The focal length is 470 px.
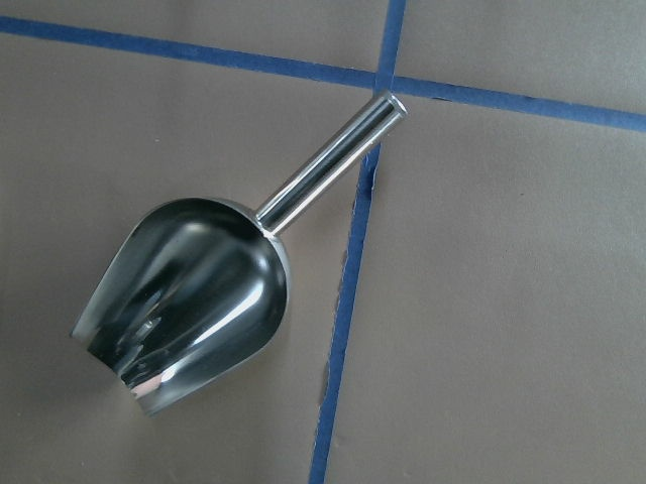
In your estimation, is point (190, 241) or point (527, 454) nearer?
point (190, 241)

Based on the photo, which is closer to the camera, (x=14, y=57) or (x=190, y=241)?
(x=190, y=241)

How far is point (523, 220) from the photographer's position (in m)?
0.29

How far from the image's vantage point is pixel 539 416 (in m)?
0.30

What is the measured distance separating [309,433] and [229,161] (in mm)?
182

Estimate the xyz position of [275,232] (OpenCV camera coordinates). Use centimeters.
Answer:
(-2.6, -0.4, 25.1)

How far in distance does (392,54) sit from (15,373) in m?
0.32

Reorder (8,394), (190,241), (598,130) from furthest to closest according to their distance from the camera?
(8,394) → (598,130) → (190,241)

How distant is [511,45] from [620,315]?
18.1 centimetres

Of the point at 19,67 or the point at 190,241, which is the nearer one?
the point at 190,241

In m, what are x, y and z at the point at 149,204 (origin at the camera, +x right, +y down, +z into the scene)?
(-0.110, -0.023, 0.296)

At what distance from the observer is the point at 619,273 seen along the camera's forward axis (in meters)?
0.29

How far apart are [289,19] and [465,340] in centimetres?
22.8

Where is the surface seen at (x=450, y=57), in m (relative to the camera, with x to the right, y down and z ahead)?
(0.077, -0.111, 0.283)

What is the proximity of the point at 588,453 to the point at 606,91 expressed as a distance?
9.02 inches

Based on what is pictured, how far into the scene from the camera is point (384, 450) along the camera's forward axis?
304 mm

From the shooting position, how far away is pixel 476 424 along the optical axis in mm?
301

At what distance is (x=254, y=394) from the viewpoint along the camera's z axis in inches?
11.95

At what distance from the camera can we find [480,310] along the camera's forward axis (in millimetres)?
295

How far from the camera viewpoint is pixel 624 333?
294 mm

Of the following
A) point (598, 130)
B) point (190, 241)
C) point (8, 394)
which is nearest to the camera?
point (190, 241)

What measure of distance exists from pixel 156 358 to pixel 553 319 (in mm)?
247

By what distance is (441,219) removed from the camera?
0.955ft
